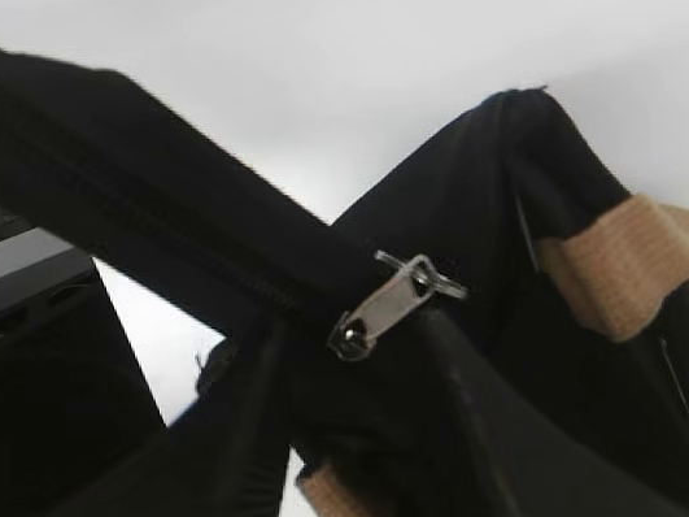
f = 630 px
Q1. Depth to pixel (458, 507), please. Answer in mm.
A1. 86mm

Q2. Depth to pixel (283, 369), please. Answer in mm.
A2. 107mm

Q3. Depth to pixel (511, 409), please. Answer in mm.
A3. 85mm

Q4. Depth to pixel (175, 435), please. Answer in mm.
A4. 81mm

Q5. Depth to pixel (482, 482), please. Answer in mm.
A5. 71mm

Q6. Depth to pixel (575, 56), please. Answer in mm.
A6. 310mm

